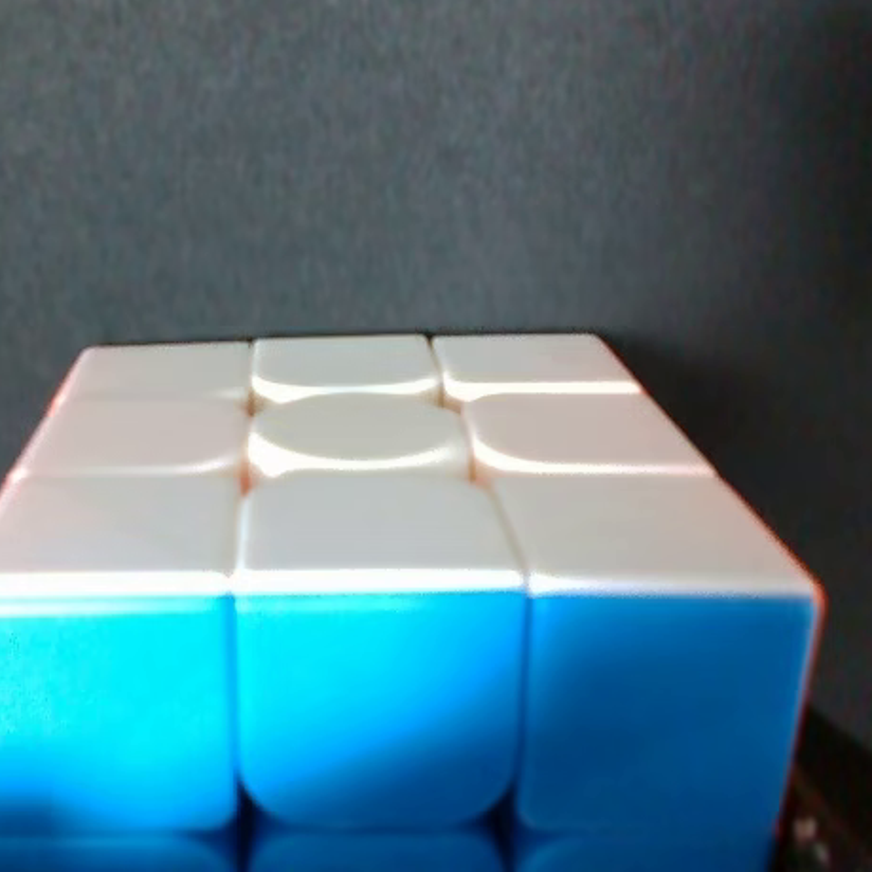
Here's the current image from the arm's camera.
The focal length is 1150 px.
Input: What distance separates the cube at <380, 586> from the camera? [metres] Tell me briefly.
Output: The cube at <380, 586> is at a depth of 0.076 metres.
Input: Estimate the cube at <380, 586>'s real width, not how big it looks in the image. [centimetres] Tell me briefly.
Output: The cube at <380, 586> is roughly 1.9 centimetres across.
